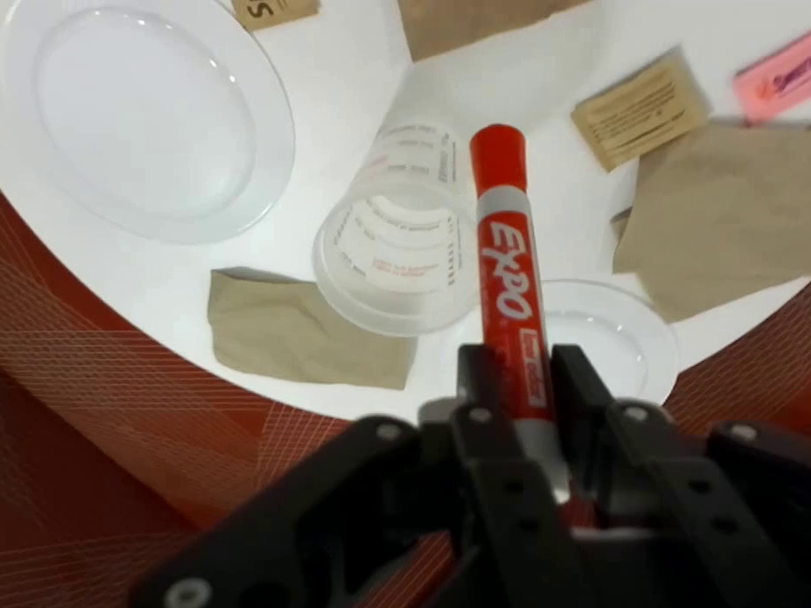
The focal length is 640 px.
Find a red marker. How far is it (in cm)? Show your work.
Pixel: (512, 316)
Opposite edges: (482, 318), (541, 311)
Span in pixels = sqrt((541 - 482)^2 + (318 - 311)^2) = 59 px
Real span: about 1.6 cm
Distance = focal length * real span / span in pixels = 640 * 1.6 / 59 = 17.4 cm
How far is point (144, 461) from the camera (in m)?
1.157
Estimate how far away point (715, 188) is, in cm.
39.7
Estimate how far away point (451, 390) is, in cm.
55.3
